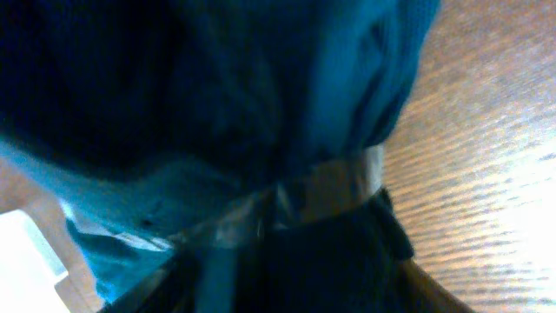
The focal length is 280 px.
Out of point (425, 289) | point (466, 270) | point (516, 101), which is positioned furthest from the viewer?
point (466, 270)

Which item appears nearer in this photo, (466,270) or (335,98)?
(335,98)

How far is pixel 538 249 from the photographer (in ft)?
0.291

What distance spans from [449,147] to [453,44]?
0.102 ft

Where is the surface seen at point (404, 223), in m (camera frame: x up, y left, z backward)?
(-0.025, -0.048, -0.104)

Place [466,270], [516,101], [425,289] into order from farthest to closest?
[466,270], [516,101], [425,289]

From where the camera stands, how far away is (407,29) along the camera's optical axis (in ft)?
0.262

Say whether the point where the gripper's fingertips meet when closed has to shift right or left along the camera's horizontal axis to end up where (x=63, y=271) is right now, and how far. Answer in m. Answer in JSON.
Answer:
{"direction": "left", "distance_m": 0.179}

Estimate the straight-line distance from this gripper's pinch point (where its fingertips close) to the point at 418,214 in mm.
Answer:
54

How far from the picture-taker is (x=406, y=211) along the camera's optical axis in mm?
102

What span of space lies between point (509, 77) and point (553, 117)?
16 millimetres

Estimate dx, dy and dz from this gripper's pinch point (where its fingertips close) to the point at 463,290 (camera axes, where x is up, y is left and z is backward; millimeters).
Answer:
(-15, -69, -8)

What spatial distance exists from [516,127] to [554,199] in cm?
2.5

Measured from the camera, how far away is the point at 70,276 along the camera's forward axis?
0.235 meters

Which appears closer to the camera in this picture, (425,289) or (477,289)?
(425,289)

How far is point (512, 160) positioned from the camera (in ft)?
0.277

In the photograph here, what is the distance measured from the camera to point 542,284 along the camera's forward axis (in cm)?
9.2

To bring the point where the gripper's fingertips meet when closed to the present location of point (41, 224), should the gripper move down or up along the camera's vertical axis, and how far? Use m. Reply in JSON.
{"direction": "down", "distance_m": 0.022}

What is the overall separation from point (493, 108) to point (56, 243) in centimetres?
29.4

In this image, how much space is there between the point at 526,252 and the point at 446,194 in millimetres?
30

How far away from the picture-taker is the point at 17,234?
0.240 m

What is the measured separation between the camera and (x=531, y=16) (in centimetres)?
7.3

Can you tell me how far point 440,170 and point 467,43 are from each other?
3.9cm

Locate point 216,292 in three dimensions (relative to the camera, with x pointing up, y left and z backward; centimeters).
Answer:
(-3.1, 1.3, -6.4)

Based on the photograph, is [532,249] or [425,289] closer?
[425,289]

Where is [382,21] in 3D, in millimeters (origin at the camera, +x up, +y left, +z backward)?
(37, -30, -77)

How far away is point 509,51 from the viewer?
77mm
